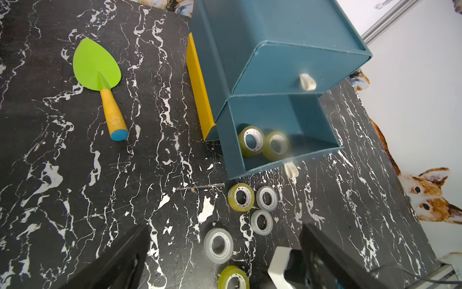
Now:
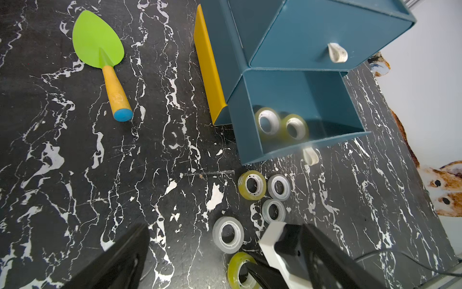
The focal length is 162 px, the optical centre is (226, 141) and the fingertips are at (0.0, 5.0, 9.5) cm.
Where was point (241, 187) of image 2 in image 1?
[231, 199]
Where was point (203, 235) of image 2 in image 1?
[195, 247]
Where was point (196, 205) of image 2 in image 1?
[188, 218]
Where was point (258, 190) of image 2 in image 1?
[247, 202]
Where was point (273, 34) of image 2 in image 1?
[250, 70]
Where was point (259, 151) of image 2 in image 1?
[242, 168]
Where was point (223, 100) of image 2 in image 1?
[212, 119]
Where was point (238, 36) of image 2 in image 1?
[222, 68]
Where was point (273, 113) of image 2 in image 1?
[257, 131]
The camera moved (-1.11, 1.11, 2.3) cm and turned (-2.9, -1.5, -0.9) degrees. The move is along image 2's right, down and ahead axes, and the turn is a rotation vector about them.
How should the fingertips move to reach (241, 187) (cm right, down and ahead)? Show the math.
Same point in image 1: (231, 199)
Lens distortion: small
With the camera's turn undone = (231, 199) rotated by (2.9, 1.5, 0.9) degrees = (234, 190)
Parallax in x = 234 - 241 = -7 px, too small to triangulate
Estimated depth ≈ 28.0 cm
Right of the camera ≈ 2.8 cm
Down from the camera ≈ 7.5 cm
From the fingertips = (right, down, depth) - fingertips = (2.8, 7.5, 28.0) - (0.0, 5.0, 9.5) = (2.8, 2.5, 18.5) cm
Between the fingers? no
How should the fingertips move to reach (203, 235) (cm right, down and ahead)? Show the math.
Same point in image 1: (195, 247)
Lens distortion: small
With the camera's turn undone = (195, 247) rotated by (2.9, 1.5, 0.9) degrees = (199, 235)
Parallax in x = 199 - 203 = -4 px, too small to triangulate
Estimated depth ≈ 24.9 cm
Right of the camera ≈ -3.4 cm
Down from the camera ≈ 13.6 cm
From the fingertips = (right, down, depth) - fingertips = (-3.4, 13.6, 24.9) - (0.0, 5.0, 9.5) = (-3.4, 8.6, 15.4) cm
Between the fingers? no
